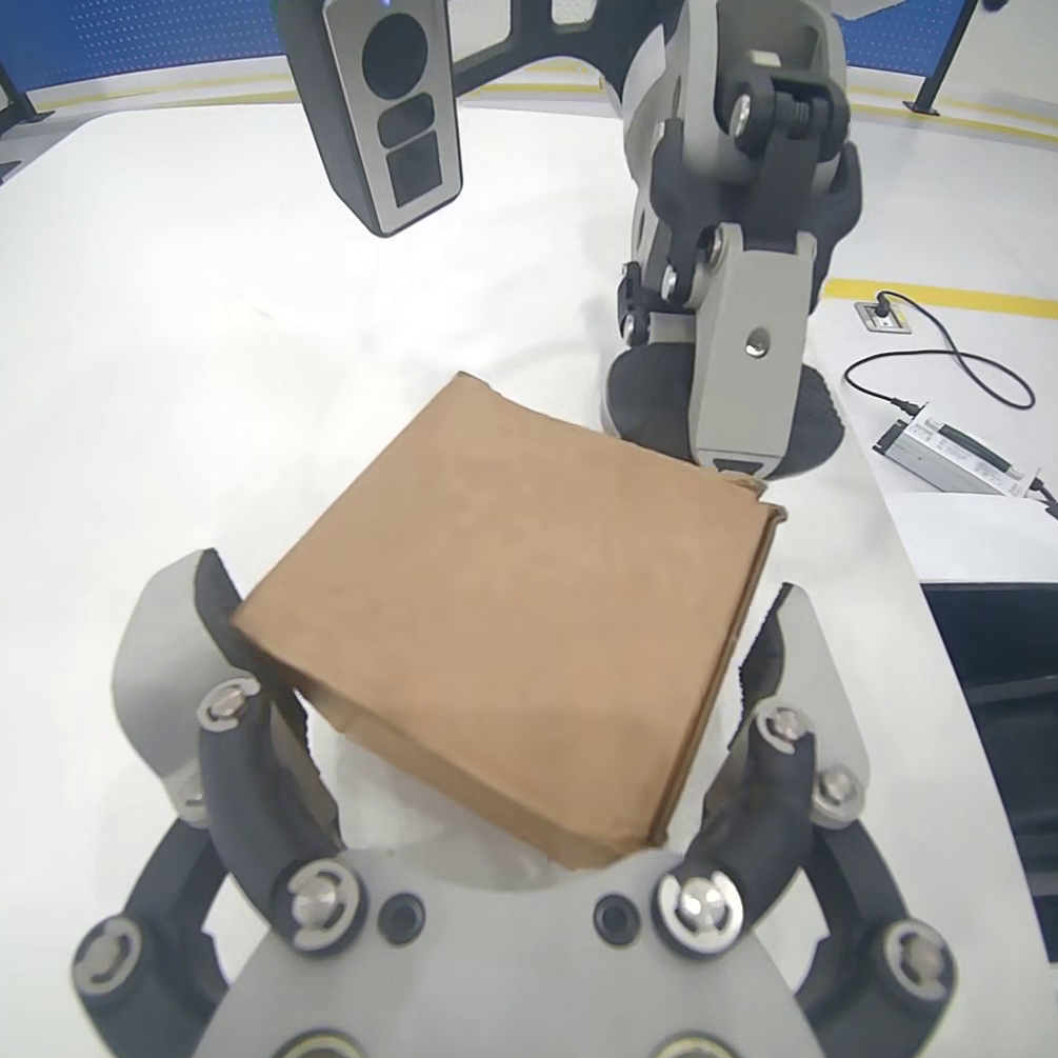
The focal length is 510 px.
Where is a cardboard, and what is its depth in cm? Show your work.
Position in the image: (521, 603)
Edge pixels: (303, 537), (713, 696)
Span in pixels = sqrt((713 - 303)^2 + (696 - 537)^2) = 440 px
Physical span ≈ 8.4 cm
Depth = focal length * physical span / span in pixels = 510 * 8.4 / 440 = 9.7 cm
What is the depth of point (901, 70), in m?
2.102
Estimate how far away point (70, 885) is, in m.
0.131
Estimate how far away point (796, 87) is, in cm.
9.1
